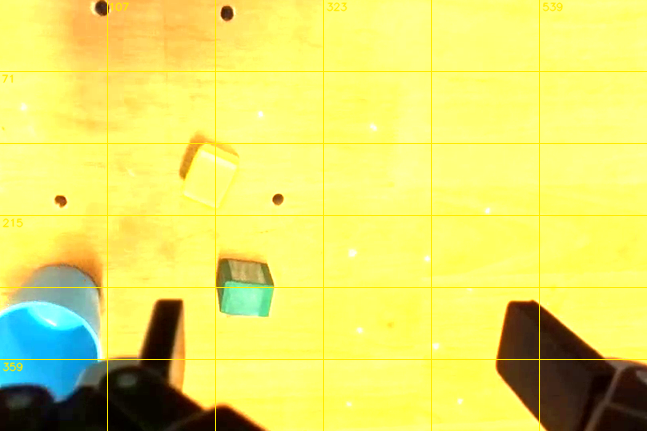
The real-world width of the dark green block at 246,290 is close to 40 millimeters.
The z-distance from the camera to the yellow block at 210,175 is 371 millimeters.
